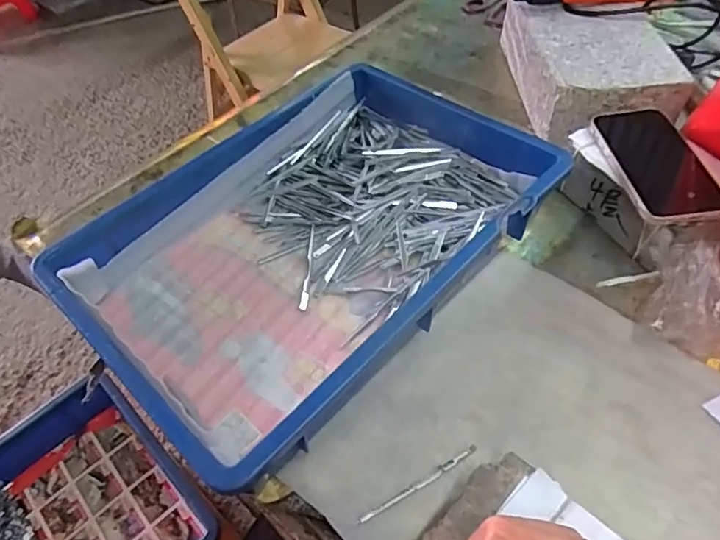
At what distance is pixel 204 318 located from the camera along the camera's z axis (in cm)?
47.6

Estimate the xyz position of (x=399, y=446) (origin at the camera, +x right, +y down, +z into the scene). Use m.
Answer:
(0.030, 0.135, 0.405)

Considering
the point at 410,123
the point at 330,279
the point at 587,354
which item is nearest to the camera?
the point at 587,354

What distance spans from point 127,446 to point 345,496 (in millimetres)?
423

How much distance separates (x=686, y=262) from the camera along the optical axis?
0.466m

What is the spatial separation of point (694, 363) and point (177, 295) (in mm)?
451

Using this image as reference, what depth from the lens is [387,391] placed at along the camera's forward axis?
43.3 cm

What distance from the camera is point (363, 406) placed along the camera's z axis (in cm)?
42.5

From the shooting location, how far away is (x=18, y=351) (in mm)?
1036

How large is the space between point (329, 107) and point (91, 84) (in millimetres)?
1163

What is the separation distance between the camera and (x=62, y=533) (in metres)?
0.609

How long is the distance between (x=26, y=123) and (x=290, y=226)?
1.181m

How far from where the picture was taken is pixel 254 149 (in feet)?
1.804

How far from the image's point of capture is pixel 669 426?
16.37 inches

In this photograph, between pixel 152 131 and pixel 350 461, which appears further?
pixel 152 131

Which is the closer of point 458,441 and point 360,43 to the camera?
point 458,441

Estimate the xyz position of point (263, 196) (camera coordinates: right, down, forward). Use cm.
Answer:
(-10.6, -8.1, 56.9)

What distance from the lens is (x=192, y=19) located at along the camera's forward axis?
107.5 centimetres

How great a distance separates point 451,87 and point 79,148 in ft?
3.506

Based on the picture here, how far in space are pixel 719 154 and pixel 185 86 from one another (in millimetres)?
1371

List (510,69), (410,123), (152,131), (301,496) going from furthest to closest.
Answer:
(152,131) → (510,69) → (410,123) → (301,496)

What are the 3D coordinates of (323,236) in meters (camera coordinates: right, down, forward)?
(-0.039, -0.034, 0.538)

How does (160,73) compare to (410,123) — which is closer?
(410,123)
